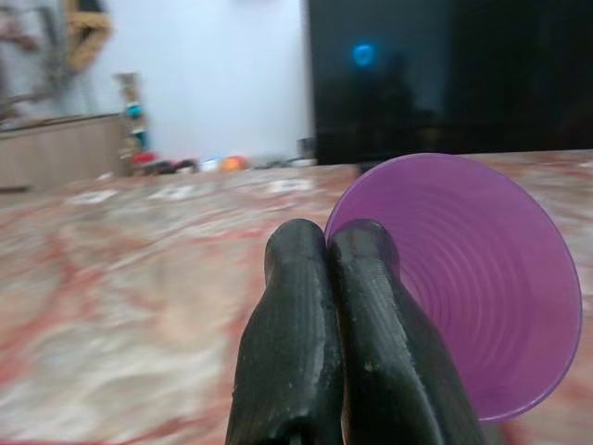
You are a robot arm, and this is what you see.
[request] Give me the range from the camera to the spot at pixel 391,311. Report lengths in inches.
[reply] 2.5 in
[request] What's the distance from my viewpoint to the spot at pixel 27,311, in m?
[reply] 0.396 m
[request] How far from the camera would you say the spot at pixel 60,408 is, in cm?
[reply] 27.3 cm
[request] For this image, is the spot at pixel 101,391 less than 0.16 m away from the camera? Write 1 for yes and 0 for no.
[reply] 0
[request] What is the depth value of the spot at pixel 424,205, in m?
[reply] 0.131 m
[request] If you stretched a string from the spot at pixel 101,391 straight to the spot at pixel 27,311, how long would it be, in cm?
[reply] 18.0 cm
